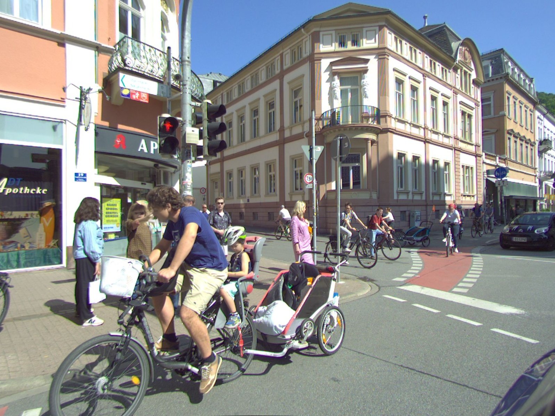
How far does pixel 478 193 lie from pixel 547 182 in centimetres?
2762

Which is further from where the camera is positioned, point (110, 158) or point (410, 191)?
point (410, 191)

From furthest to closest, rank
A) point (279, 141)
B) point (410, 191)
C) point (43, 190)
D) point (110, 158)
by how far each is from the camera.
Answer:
1. point (279, 141)
2. point (410, 191)
3. point (110, 158)
4. point (43, 190)

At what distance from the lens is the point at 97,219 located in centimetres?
475

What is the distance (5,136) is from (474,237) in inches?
778

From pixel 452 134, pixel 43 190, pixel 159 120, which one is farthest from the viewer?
pixel 452 134

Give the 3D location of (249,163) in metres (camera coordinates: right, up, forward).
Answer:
(-2.16, 3.29, 26.35)

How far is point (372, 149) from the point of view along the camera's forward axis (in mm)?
19802

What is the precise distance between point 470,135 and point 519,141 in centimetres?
1464

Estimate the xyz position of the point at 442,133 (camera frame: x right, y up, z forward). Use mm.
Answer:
(11607, 5069, 25086)

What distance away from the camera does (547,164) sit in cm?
4886

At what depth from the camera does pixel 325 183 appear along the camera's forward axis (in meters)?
20.1

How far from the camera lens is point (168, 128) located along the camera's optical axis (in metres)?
5.01

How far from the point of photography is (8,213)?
809 cm

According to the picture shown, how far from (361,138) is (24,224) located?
16611 millimetres

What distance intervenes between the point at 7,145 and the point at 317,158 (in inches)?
294

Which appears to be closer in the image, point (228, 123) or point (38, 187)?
point (228, 123)

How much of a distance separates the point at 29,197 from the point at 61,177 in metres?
0.84

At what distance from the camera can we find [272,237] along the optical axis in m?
3.41

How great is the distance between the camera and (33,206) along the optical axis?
849cm

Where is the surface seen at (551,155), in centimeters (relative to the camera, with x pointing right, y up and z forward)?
(3891, 730, 5152)

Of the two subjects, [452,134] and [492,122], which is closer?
[452,134]

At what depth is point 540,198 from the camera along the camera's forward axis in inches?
1770
